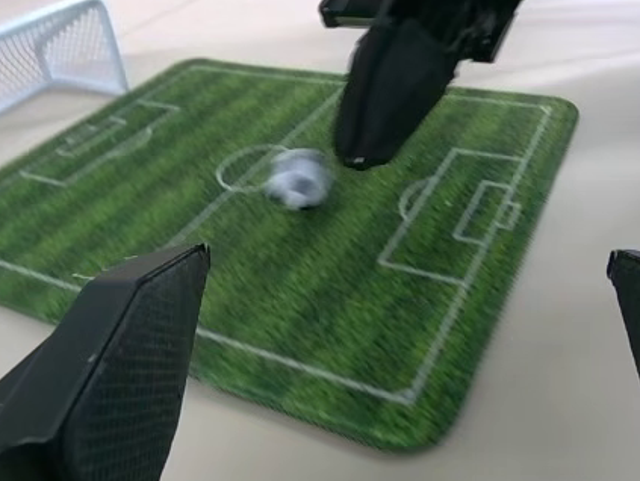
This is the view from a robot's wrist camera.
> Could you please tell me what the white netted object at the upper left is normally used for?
Catching balls as a goal
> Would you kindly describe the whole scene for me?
A green mat printed like a soccer field lies on a pale surface, with a small, blurry ball near its middle. A white goal with a net stands at the upper left. Black gripper parts reach into the view from the top, the lower left and the right edge.
> In this picture, how far from the camera is the spot at pixel (569, 156)?
239 millimeters
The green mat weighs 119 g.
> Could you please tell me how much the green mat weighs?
119 g
> distance camera the spot at pixel (510, 148)
244 millimeters
> How much farther from the camera is the ball at (295, 182) than the spot at pixel (203, 416)?
63 millimeters
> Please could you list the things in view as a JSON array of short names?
["soccer field mat", "ball", "white goal with net", "black gripper parts", "pale surface"]
